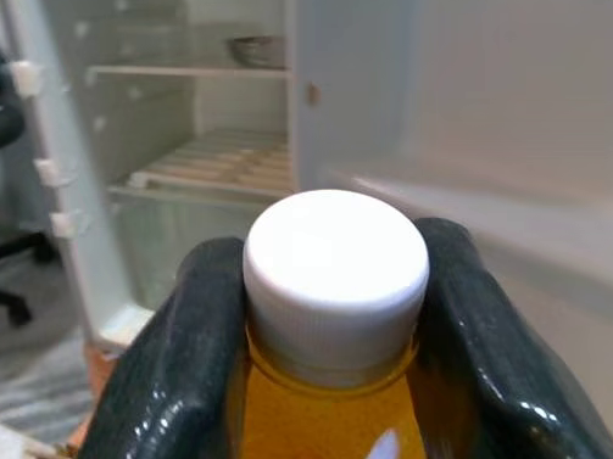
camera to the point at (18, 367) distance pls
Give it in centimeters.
102.1

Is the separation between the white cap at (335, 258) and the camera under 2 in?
no

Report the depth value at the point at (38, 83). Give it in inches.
23.4

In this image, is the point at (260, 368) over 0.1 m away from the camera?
no

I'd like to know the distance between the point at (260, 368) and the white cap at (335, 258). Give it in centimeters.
2.1

